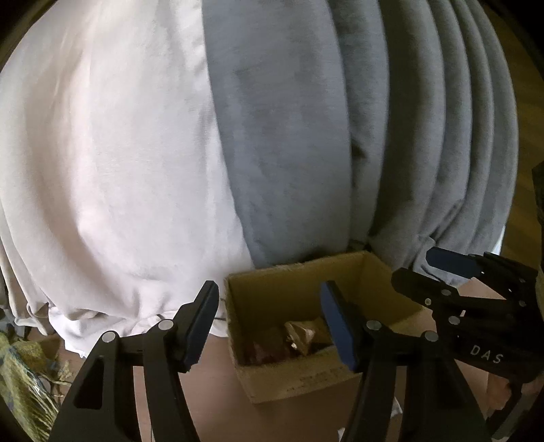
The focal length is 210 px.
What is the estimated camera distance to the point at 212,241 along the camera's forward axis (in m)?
0.249

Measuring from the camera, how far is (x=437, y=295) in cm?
8.7

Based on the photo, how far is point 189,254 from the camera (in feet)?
0.777

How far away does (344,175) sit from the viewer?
0.238 m

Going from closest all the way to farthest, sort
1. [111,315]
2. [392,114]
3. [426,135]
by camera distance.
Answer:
[426,135] → [392,114] → [111,315]

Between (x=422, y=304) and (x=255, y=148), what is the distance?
0.796 ft

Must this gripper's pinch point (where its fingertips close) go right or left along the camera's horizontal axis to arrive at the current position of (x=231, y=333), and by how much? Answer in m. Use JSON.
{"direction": "left", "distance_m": 0.040}

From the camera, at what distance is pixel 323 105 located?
19.3 centimetres

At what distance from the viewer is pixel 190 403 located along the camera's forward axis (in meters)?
0.225

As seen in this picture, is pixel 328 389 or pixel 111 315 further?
pixel 111 315

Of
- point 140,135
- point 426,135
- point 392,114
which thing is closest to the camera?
point 140,135

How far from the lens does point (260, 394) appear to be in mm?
203

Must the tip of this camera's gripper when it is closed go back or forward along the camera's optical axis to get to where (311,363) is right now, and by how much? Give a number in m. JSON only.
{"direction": "forward", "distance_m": 0.045}

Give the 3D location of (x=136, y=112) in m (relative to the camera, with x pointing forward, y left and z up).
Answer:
(0.141, 0.122, 0.109)

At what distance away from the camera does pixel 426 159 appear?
21.2 centimetres

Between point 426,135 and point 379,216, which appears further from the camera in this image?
point 379,216

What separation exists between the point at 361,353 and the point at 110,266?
343mm

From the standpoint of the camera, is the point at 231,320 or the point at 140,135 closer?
the point at 140,135

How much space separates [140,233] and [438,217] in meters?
0.506

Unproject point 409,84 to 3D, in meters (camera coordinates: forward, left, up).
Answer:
(0.188, -0.196, 0.205)

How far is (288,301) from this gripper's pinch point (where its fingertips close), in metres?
0.210

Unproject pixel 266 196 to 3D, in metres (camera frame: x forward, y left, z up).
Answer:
(0.289, 0.004, 0.049)

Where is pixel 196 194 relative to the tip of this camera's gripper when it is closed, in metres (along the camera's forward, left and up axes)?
(0.085, 0.079, 0.074)

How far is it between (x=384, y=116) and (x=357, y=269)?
241mm

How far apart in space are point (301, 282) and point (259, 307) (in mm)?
78

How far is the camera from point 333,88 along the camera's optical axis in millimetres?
180

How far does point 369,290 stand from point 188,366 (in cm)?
32.5
